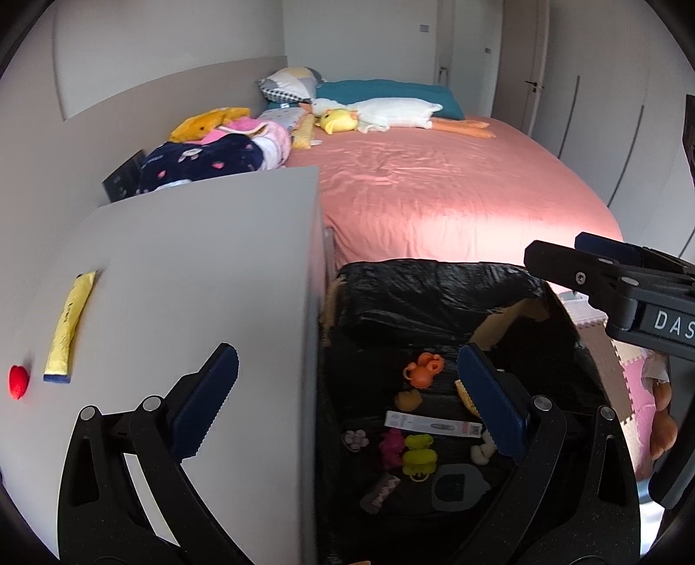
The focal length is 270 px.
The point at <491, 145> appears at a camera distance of 47.5 in.
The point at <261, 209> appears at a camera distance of 11.4 in.
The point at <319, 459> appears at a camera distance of 7.5 in.
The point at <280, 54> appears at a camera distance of 68.2 in.
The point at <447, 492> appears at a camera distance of 11.3 in.
